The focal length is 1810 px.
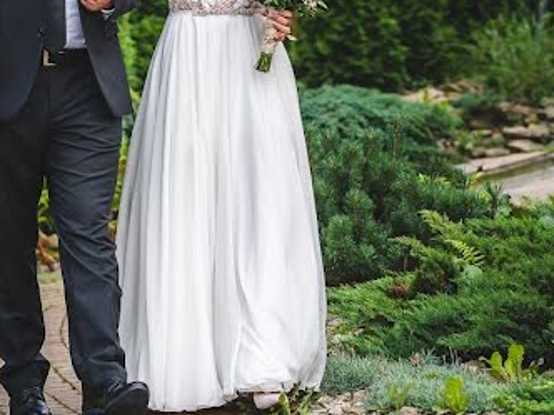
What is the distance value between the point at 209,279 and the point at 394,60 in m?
8.52

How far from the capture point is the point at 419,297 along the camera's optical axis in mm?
7560

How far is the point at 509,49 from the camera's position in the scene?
14301mm

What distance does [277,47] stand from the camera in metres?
6.52

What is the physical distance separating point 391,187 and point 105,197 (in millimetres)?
2870

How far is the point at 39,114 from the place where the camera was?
612cm

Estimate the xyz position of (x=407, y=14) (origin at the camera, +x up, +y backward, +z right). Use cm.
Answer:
(162, -1516, 110)

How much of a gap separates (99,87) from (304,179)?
2.84ft

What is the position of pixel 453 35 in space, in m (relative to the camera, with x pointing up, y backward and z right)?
(1.46, -15.37, 1.50)

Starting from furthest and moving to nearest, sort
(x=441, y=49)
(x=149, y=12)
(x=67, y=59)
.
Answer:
(x=441, y=49)
(x=149, y=12)
(x=67, y=59)

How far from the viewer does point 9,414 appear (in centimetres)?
639

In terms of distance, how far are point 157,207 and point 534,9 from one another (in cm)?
1018

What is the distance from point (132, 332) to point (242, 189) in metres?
0.64

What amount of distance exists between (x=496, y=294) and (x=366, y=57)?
7622 millimetres

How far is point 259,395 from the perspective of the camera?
6.32m

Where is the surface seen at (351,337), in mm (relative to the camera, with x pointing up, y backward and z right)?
(-521, -7329, 299)

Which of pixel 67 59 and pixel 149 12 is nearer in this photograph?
pixel 67 59

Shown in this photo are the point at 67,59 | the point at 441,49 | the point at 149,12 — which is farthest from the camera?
the point at 441,49

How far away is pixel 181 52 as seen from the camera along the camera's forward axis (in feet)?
21.3

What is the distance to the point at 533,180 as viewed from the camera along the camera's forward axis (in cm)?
1154

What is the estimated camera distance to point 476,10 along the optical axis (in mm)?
15984

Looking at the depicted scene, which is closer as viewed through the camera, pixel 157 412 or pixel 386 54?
pixel 157 412
